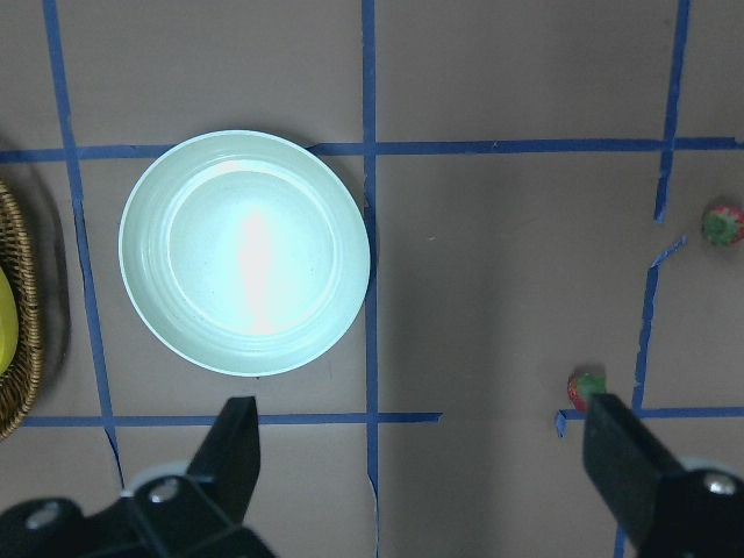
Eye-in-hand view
shift to point the gripper at the plate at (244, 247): 0.130 m to the left; 0.003 m up.
the strawberry at (724, 220) offset left or right of the fingertips: 0.251 m to the right.
forward distance from the fingertips along the tool axis to the plate: 0.291 m.
forward gripper travel left to the strawberry at (724, 220): 0.283 m.
